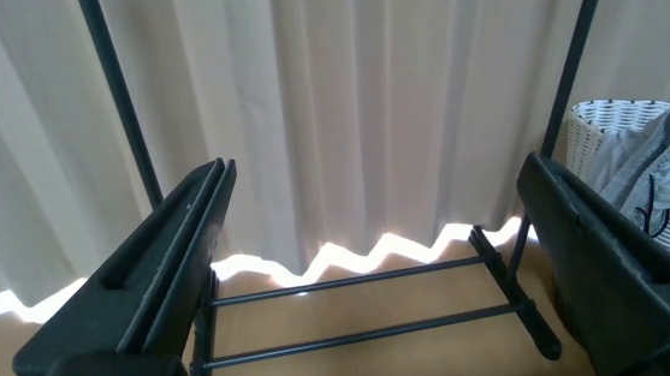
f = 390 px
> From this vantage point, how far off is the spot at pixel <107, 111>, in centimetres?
78.4
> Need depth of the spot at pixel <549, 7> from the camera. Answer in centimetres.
77.3
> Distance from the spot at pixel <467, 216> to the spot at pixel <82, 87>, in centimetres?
96.4
